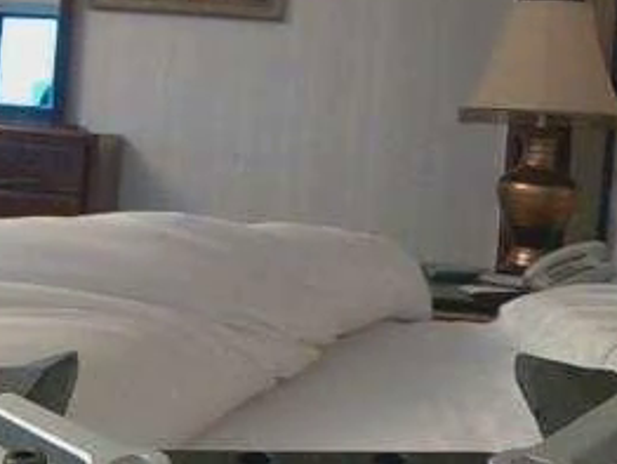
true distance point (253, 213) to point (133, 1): 0.97 meters
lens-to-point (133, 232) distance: 1.06 meters
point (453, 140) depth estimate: 3.69 meters
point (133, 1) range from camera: 3.60 meters
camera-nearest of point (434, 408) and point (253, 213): point (434, 408)
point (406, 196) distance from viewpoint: 3.70 meters
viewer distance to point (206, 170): 3.67 meters
